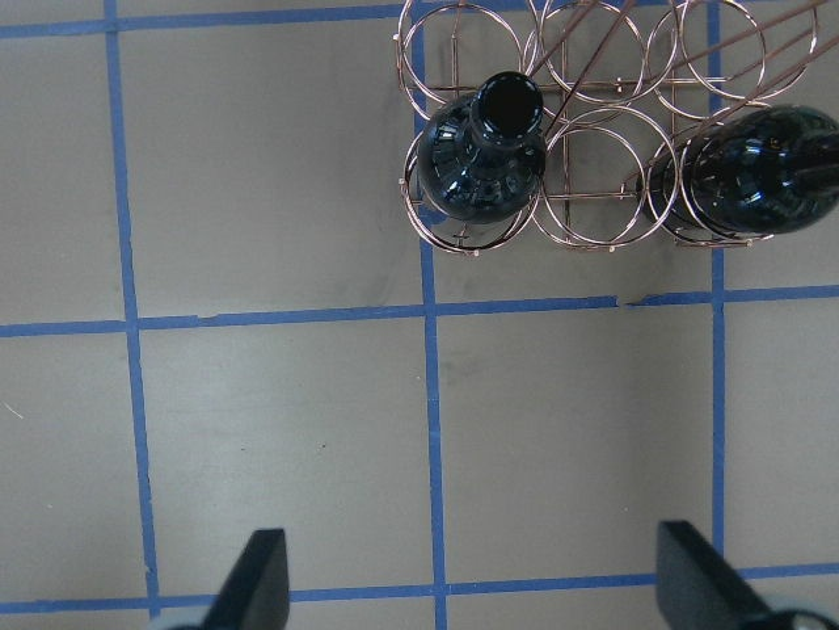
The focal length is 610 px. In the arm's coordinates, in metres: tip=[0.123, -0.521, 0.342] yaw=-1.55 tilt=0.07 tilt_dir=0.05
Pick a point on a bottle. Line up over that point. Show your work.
Bottle: pixel (481, 143)
Going straight down, the gripper lands at: (439, 375)
Error right in the picture ≈ 0.014 m
Error up in the picture ≈ 0.127 m
Picture right, in the arm's axes = (cos(yaw), sin(yaw)) = (cos(-1.55), sin(-1.55)) = (0.021, -1.000)
Picture up, in the arm's axes = (-sin(yaw), cos(yaw)) = (1.000, 0.021)
Move = error right * picture right + error up * picture up = 0.014 * (0.021, -1.000) + 0.127 * (1.000, 0.021) = (0.127, -0.011) m
Target = tip + move = (0.123, -0.521) + (0.127, -0.011) = (0.250, -0.532) m
Distance to move = sqrt(0.127^2 + (-0.011)^2) = 0.127 m
Lined up before moving (within 0.02 m)? 0.127 >= 0.02, so no
